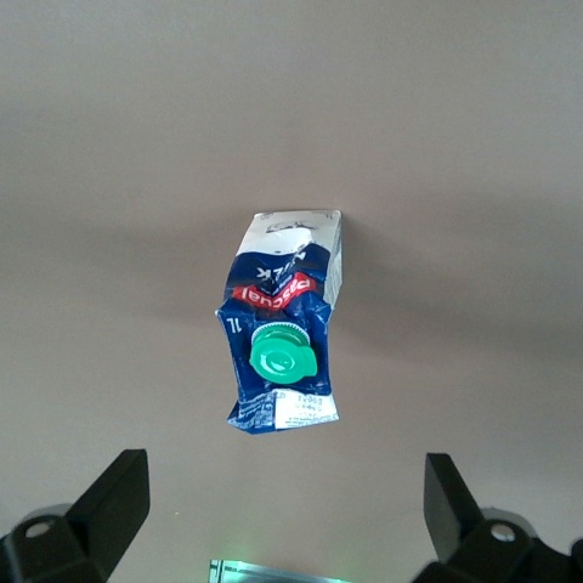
**Question:** what is distance of the milk at (283, 328) to the camera
**Answer:** Close to 242 mm.

**Question:** teleop check: sideways distance from claw to the milk at (283, 328)?
**Answer:** Close to 8 mm to the left.

